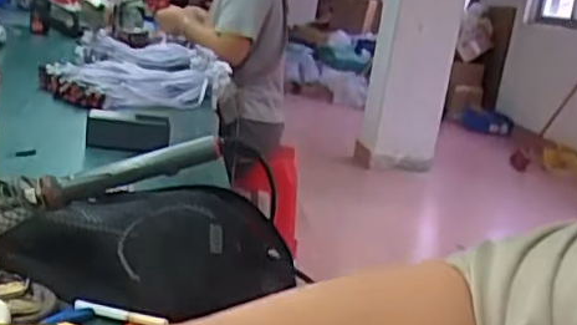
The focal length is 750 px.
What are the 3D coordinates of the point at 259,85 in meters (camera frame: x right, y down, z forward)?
(-0.083, -0.212, 2.094)

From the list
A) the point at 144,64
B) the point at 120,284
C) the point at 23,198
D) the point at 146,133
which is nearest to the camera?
the point at 23,198

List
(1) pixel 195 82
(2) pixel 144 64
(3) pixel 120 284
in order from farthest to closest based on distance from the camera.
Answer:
(2) pixel 144 64 > (1) pixel 195 82 > (3) pixel 120 284

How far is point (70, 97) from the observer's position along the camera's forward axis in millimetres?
1378

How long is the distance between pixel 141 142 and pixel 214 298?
540 mm

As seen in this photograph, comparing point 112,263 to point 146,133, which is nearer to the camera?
point 112,263

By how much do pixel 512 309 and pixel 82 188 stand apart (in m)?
0.33

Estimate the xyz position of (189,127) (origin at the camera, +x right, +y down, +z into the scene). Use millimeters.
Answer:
(-207, -73, 1558)

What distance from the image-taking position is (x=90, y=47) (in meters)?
1.95

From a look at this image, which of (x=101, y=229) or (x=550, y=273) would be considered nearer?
(x=550, y=273)

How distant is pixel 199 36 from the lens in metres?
2.25

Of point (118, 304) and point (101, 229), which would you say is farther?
point (101, 229)

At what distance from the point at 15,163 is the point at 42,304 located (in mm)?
488

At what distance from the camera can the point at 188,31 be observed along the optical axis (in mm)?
2338

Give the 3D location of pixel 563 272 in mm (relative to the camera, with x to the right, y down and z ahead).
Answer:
(114, 46, 326)

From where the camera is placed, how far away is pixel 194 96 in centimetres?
157.3

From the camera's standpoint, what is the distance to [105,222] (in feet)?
2.10

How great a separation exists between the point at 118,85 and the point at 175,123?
5.77 inches

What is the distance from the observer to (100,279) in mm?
597

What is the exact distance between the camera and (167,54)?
1.98m

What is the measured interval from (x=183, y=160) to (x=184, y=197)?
0.10 meters

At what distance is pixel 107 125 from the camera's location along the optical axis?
1090 mm

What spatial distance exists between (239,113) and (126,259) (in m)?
1.50
